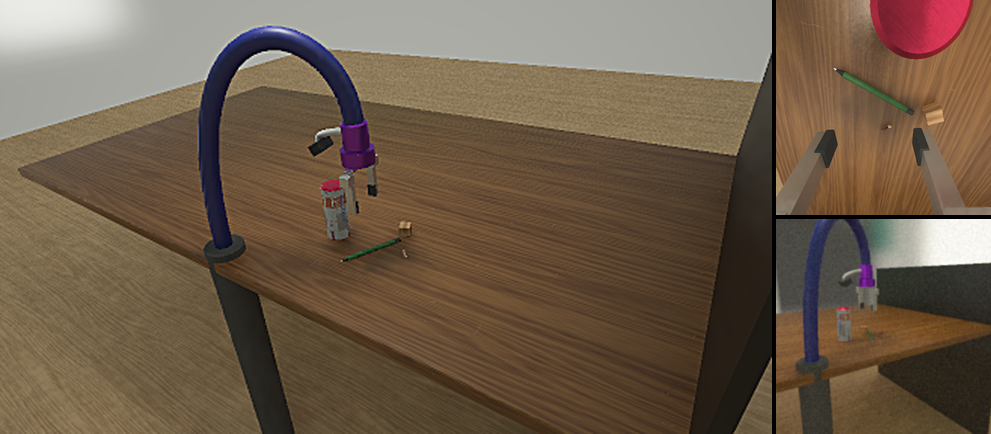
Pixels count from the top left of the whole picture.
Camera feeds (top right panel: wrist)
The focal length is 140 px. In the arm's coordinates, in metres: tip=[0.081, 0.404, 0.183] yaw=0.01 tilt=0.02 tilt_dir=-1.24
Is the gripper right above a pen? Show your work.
Pen: at (874, 91)
Spot straight below the gripper: (877, 87)
Gap right in the picture: about -0.004 m
Gap up in the picture: about -0.004 m
Picture right, in the arm's axes = (cos(yaw), sin(yaw)) = (cos(0.01), sin(0.01)) = (1.000, 0.010)
Picture up, in the arm's axes = (-sin(yaw), cos(yaw)) = (-0.010, 1.000)
Move = gap right * picture right + gap up * picture up = -0.004 * (1.000, 0.010) + (-0.004) * (-0.010, 1.000) = (-0.004, -0.004) m
New position = tip + move = (0.081, 0.404) + (-0.004, -0.004) = (0.077, 0.400) m
Length of the move = sqrt((-0.004)^2 + (-0.004)^2) = 0.006 m
Lined up (within 0.02 m)? 0.006 < 0.02, so yes
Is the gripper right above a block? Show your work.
Block: at (933, 113)
Spot straight below the gripper: (877, 87)
Gap right in the picture: about 0.089 m
Gap up in the picture: about -0.039 m
Picture right, in the arm's axes = (cos(yaw), sin(yaw)) = (cos(0.01), sin(0.01)) = (1.000, 0.010)
Picture up, in the arm's axes = (-sin(yaw), cos(yaw)) = (-0.010, 1.000)
Move = gap right * picture right + gap up * picture up = 0.089 * (1.000, 0.010) + (-0.039) * (-0.010, 1.000) = (0.089, -0.038) m
New position = tip + move = (0.081, 0.404) + (0.089, -0.038) = (0.170, 0.366) m
Length of the move = sqrt(0.089^2 + (-0.038)^2) = 0.097 m
Lined up (within 0.02 m)? 0.097 >= 0.02, so no
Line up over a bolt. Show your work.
Bolt: at (886, 128)
Spot straight below the gripper: (877, 87)
Gap right in the picture: about 0.014 m
Gap up in the picture: about -0.080 m
Picture right, in the arm's axes = (cos(yaw), sin(yaw)) = (cos(0.01), sin(0.01)) = (1.000, 0.010)
Picture up, in the arm's axes = (-sin(yaw), cos(yaw)) = (-0.010, 1.000)
Move = gap right * picture right + gap up * picture up = 0.014 * (1.000, 0.010) + (-0.080) * (-0.010, 1.000) = (0.015, -0.080) m
New position = tip + move = (0.081, 0.404) + (0.015, -0.080) = (0.096, 0.324) m
Length of the move = sqrt(0.015^2 + (-0.080)^2) = 0.081 m
Already lined up (within 0.02 m)? 0.081 >= 0.02, so no
